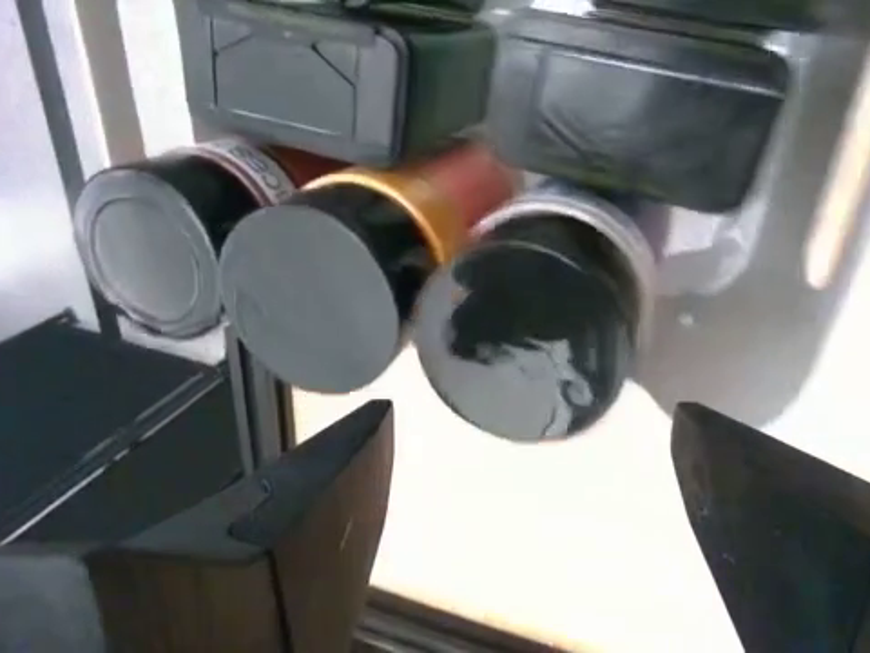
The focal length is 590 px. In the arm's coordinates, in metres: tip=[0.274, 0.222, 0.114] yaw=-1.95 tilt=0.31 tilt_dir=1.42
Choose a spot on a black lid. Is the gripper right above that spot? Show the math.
Black lid: pixel (526, 323)
Where the gripper would land: (541, 429)
Gap right in the image ≈ -0.004 m
Gap up in the image ≈ 0.021 m
Image right, in the arm's axes = (cos(yaw), sin(yaw)) = (cos(-1.95), sin(-1.95)) = (-0.370, -0.929)
Image up, in the arm's axes = (-sin(yaw), cos(yaw)) = (0.929, -0.370)
Move = gap right · image right + gap up · image up = -0.004 · (-0.370, -0.929) + 0.021 · (0.929, -0.370) = (0.021, -0.004) m
Goal = tip + move = (0.274, 0.222) + (0.021, -0.004) = (0.295, 0.218) m
Distance to move = √(0.021² + (-0.004)²) = 0.021 m
Lined up (within 0.02 m)? 0.021 ≥ 0.02, so no
